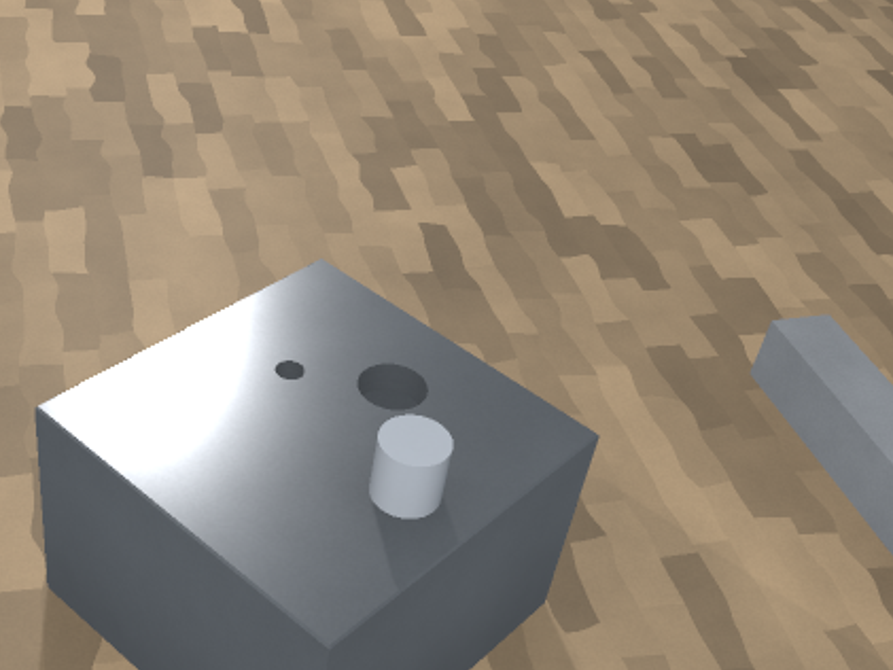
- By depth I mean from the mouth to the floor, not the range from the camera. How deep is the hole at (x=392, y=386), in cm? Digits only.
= 0.7
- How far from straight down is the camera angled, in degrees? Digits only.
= 53
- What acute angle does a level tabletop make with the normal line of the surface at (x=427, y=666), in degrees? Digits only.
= 0
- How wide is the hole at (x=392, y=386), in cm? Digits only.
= 1.5
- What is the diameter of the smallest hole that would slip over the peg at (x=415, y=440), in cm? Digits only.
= 1.4
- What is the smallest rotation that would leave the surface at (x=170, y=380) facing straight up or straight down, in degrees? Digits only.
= 0
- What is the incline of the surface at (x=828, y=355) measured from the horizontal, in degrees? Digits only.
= 0
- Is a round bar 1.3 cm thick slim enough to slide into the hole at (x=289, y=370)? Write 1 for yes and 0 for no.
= 0
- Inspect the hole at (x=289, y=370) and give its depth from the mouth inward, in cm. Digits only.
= 0.3
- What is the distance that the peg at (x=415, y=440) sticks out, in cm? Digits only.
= 1.4
